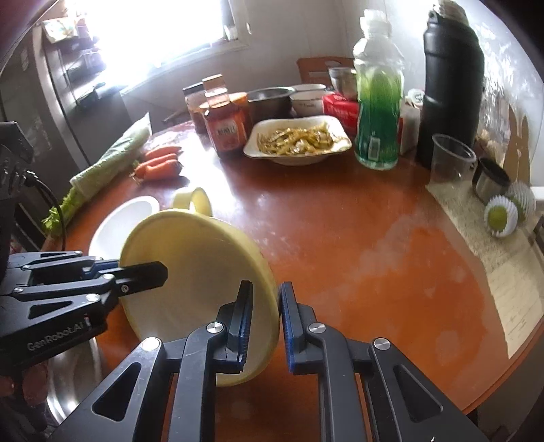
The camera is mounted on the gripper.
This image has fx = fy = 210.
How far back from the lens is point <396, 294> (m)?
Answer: Somewhere near 0.154m.
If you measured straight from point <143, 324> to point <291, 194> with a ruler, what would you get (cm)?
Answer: 21.6cm
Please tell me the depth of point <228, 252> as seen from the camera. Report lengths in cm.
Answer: Estimated at 13.3cm.
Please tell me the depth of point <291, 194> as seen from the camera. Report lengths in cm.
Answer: The depth is 26.1cm.
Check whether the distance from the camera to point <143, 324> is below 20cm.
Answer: Yes
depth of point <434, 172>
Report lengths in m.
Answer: 0.211m, roughly.
